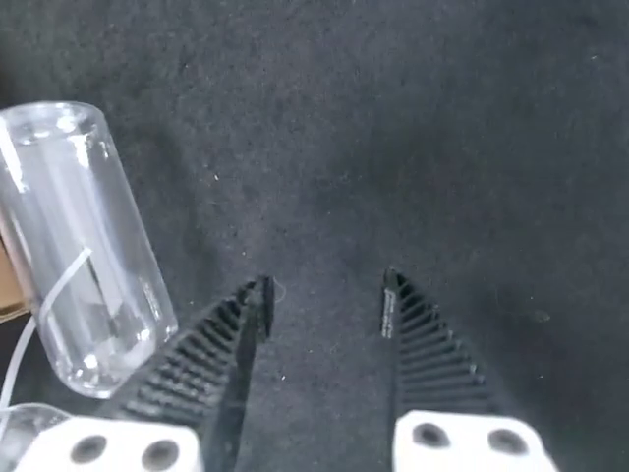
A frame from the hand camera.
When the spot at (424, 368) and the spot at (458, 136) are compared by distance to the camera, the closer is the spot at (424, 368).
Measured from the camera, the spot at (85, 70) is 16.9 centimetres away.
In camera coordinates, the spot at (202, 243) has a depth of 17.1 centimetres.
